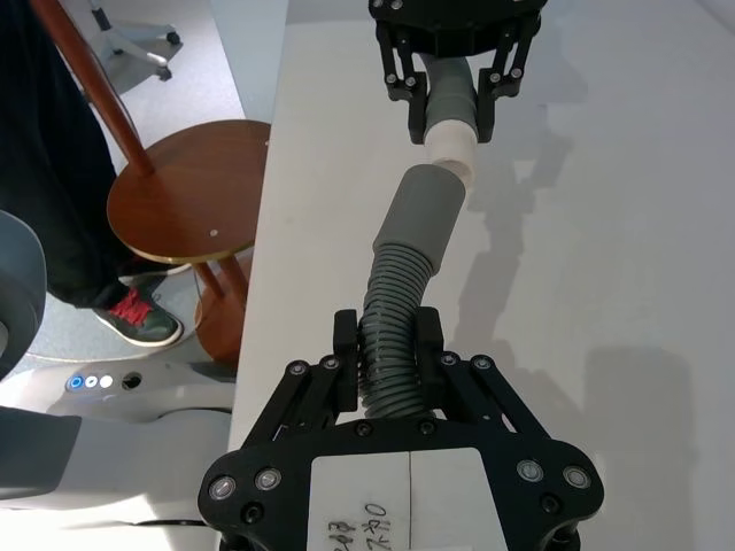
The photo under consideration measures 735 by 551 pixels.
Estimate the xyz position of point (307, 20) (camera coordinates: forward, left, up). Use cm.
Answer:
(64.1, 8.9, 36.6)

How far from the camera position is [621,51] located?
447mm

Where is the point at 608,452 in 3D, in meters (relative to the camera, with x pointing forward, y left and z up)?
(0.239, -0.128, -0.095)

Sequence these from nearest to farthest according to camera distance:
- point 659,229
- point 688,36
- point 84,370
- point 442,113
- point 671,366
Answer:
point 442,113 < point 671,366 < point 659,229 < point 688,36 < point 84,370

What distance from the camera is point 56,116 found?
0.777 m

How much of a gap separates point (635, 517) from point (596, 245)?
17.4 cm

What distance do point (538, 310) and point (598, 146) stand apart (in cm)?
17.2

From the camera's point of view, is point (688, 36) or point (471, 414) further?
point (688, 36)

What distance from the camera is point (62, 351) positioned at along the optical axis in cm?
96.9

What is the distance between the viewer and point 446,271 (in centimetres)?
33.3

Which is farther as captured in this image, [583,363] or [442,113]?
[583,363]

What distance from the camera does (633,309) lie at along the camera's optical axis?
11.18 inches

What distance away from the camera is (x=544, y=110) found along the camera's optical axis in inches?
16.42

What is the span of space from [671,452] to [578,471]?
17.3 centimetres

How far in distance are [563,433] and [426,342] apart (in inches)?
5.67

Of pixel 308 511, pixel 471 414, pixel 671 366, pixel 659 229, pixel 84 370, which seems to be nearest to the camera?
pixel 308 511

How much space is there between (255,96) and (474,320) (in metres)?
0.688

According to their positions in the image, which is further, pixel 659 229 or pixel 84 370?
pixel 84 370

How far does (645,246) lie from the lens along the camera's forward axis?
1.014 ft

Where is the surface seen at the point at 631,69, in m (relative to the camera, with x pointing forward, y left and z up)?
(0.427, -0.250, 0.197)

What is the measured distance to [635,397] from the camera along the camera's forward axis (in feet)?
0.829

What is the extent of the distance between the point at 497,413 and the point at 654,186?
0.957 ft

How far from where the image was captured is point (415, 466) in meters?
0.107
